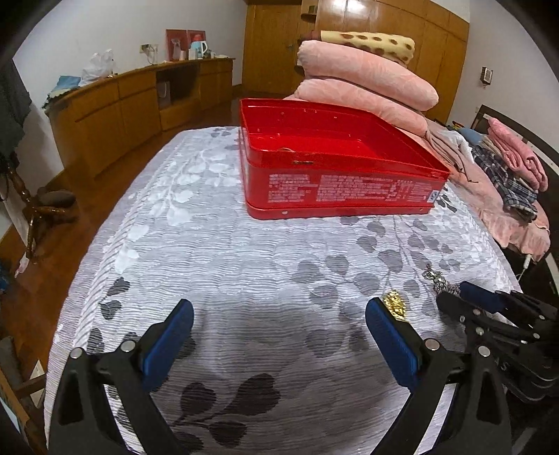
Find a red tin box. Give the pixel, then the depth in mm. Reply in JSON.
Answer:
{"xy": [335, 168], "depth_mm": 168}

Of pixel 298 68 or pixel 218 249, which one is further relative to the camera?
pixel 298 68

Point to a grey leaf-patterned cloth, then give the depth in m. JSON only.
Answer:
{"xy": [227, 252], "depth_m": 0.168}

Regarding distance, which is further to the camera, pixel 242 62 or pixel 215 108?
pixel 242 62

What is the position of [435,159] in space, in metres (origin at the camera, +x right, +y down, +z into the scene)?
(0.210, -0.107, 0.219)

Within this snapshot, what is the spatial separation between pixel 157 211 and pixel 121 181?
1206 mm

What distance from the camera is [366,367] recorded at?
114 mm

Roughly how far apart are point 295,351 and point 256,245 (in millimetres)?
89

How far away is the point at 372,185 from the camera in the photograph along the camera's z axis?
0.188 meters

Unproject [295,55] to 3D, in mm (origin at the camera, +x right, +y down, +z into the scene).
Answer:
(257, -2953, 2522)

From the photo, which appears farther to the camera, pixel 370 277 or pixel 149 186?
pixel 149 186

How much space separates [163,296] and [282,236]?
0.110m

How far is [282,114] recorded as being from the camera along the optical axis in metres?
0.324

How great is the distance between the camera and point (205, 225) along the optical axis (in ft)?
0.606

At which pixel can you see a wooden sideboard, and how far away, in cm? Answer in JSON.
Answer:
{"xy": [122, 105], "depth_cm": 94.2}

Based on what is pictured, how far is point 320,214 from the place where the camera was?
204mm

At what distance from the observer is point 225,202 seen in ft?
0.686

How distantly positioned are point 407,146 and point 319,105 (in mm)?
167

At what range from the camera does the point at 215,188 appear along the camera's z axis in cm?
22.4

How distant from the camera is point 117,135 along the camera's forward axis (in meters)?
1.024
